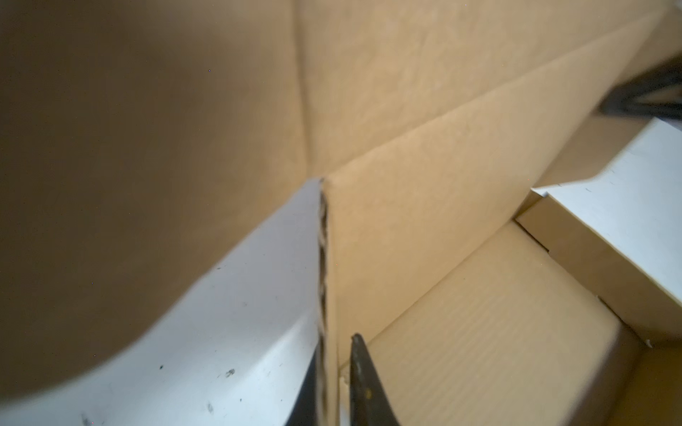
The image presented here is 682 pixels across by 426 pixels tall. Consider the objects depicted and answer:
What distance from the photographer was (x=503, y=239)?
281 millimetres

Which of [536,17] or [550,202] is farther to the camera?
[550,202]

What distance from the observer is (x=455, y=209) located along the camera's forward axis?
5.88 inches

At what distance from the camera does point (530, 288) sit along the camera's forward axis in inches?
9.93

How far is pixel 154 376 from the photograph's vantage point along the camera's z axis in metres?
0.194

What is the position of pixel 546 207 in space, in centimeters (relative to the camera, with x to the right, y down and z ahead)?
(23.1, -0.6, 27.2)

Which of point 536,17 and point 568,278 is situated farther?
point 568,278

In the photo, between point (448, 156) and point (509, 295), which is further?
point (509, 295)

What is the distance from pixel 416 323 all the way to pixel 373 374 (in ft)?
0.561

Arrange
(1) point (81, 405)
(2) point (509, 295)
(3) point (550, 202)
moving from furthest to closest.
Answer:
(3) point (550, 202) > (2) point (509, 295) > (1) point (81, 405)

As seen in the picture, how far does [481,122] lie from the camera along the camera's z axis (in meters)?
0.088

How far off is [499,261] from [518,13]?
0.256m

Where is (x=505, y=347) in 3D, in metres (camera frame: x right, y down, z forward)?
(0.149, 0.114, 0.221)

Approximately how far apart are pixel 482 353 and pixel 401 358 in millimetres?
74

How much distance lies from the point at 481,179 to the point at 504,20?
93mm

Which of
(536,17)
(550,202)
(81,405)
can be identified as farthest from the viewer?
(550,202)

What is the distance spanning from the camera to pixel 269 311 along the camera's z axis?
0.741ft

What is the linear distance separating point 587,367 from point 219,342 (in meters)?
0.327

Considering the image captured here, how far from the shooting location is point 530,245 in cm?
28.1

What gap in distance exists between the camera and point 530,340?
225 mm

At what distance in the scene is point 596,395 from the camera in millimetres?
210

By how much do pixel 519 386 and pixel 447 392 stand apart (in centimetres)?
6.3

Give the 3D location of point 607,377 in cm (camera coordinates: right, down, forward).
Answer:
(23.6, 13.6, 21.8)
